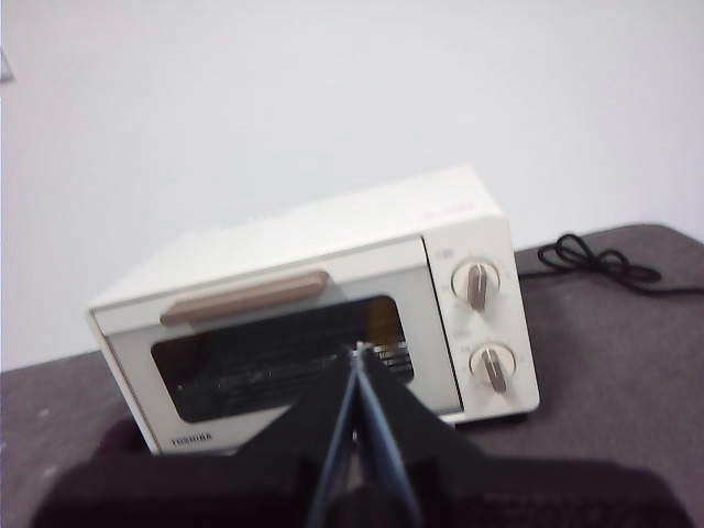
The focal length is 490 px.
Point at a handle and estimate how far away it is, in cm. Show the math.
Position in the image: (277, 292)
Edges: (161, 317), (327, 281)
Size in the image = √((327 − 161)² + (317 − 281)²) = 170 px
Physical size ≈ 13.6 cm
Distance = focal length × physical size ÷ size in the image = 490 × 13.6 ÷ 170 = 39.2 cm
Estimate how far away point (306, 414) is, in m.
0.09
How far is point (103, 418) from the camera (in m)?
0.66
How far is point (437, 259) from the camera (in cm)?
38.6
